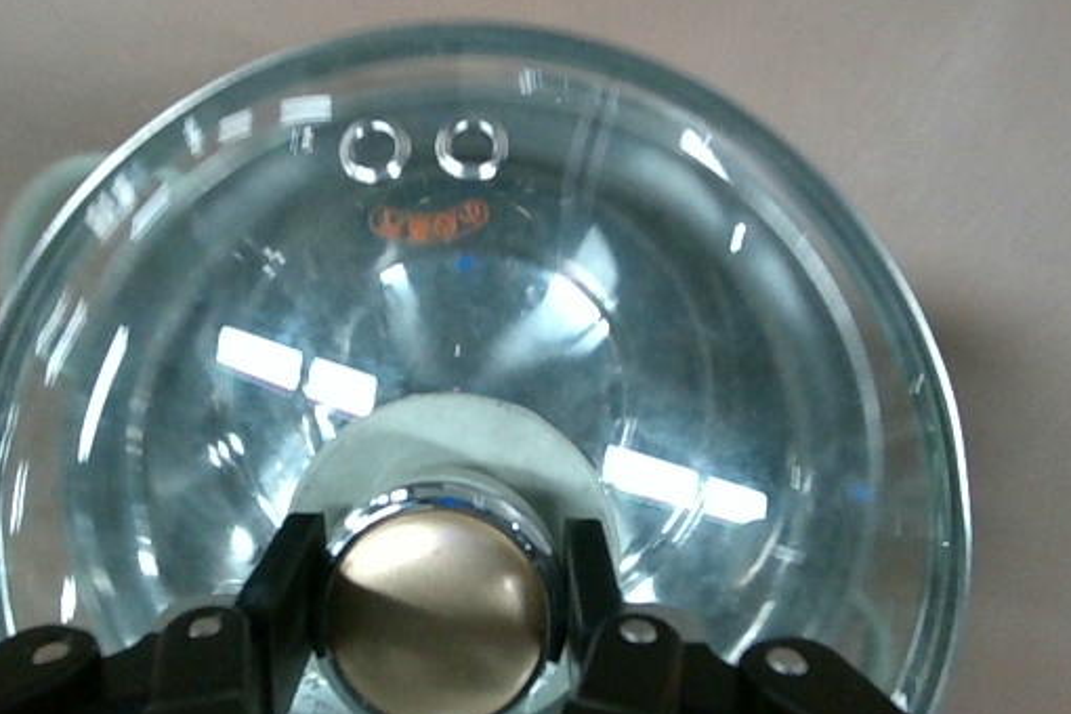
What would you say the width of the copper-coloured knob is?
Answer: 0.036 meters
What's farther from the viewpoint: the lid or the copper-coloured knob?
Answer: the lid
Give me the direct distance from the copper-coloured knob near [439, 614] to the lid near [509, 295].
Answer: 0.075 meters
